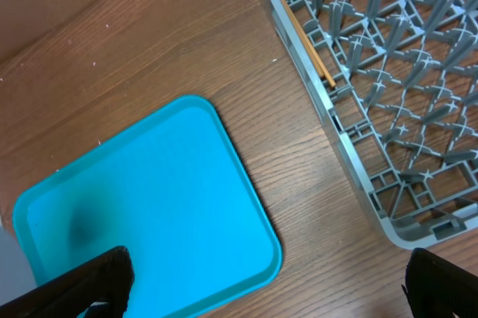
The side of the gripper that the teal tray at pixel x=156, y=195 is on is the left.
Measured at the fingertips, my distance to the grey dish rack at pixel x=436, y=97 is 36 cm.
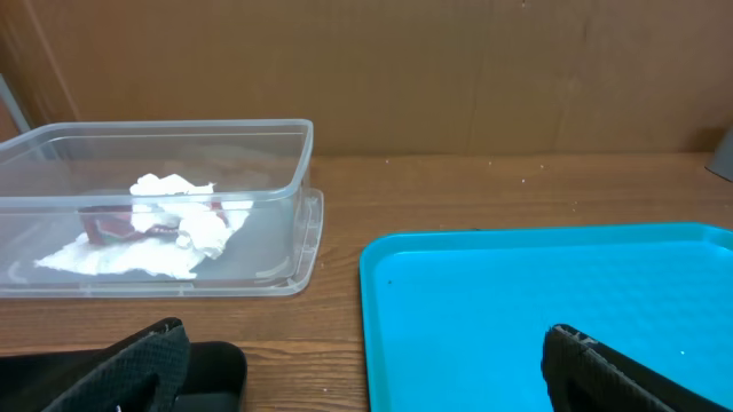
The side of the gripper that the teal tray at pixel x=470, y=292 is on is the right.
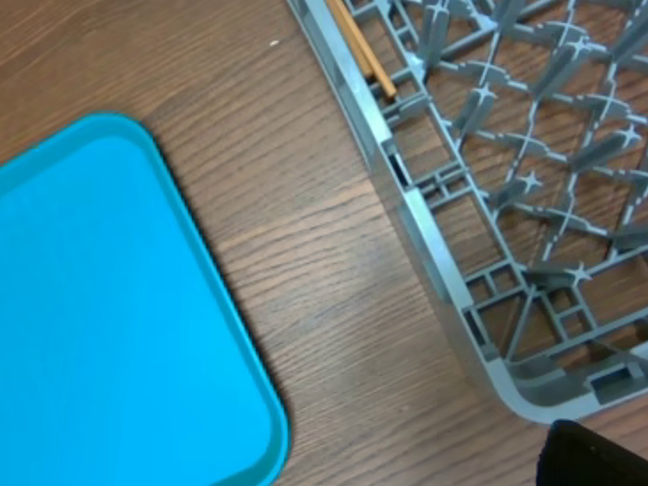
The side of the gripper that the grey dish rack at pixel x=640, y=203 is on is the right.
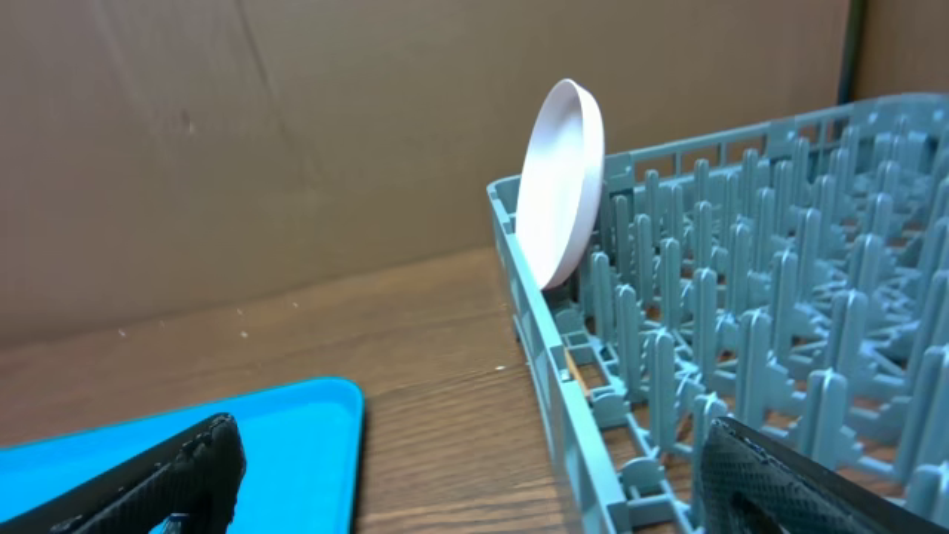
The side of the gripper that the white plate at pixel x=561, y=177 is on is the right.
